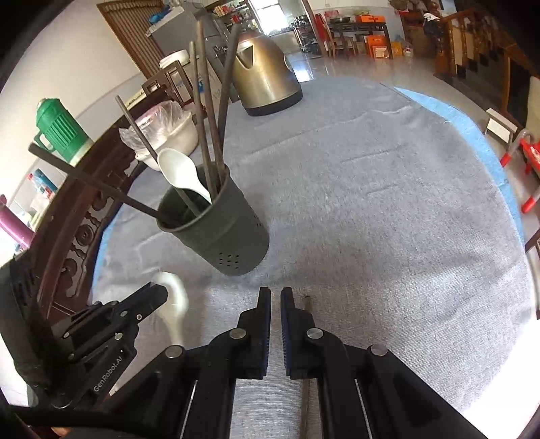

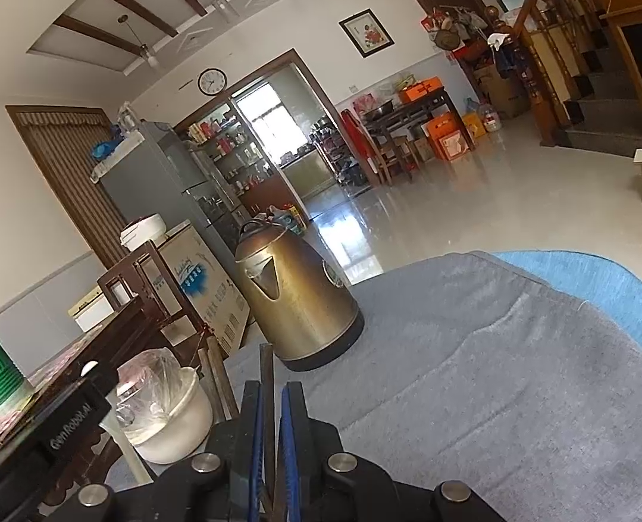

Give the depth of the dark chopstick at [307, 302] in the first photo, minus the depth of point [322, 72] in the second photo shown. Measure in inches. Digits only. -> -155.3
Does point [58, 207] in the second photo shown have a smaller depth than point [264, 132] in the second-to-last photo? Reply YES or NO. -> NO
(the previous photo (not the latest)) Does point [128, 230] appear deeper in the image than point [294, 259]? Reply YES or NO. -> YES
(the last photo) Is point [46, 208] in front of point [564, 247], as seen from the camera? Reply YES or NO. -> NO
